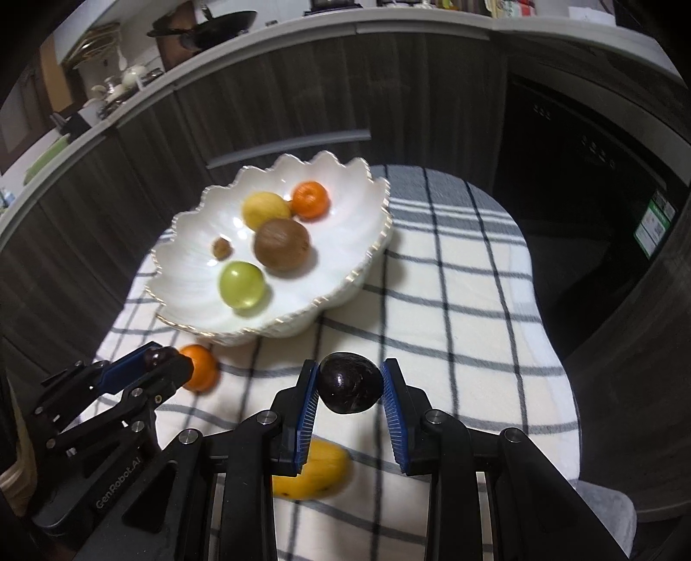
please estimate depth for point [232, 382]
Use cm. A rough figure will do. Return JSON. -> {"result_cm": 23}
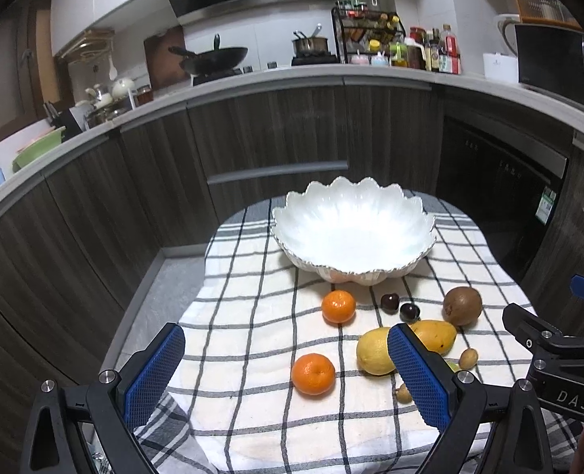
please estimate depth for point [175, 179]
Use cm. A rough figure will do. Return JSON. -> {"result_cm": 99}
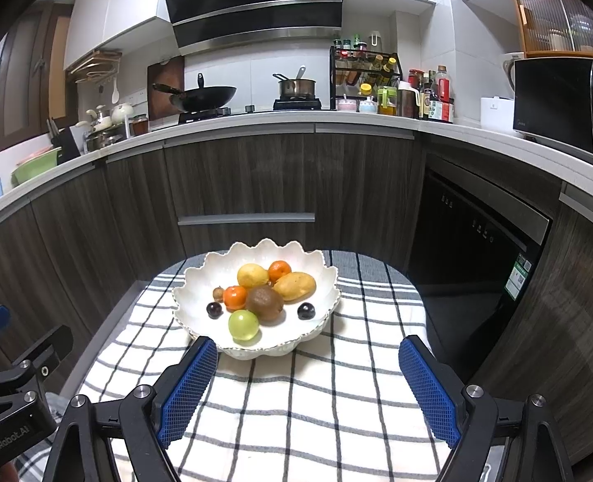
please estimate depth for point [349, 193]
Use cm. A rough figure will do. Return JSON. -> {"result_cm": 93}
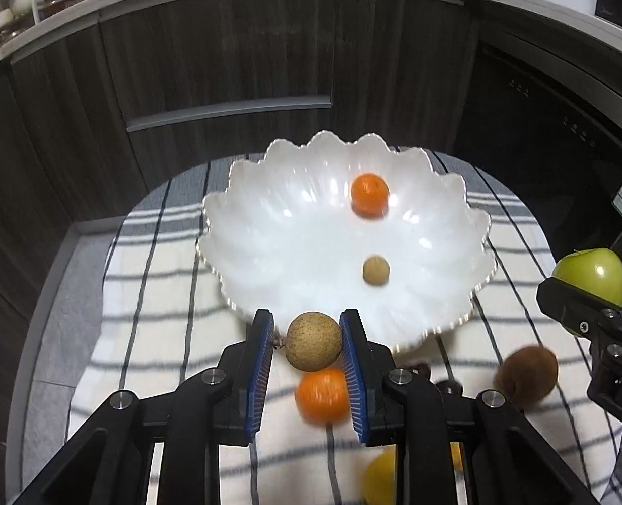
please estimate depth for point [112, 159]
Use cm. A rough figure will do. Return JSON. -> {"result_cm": 79}
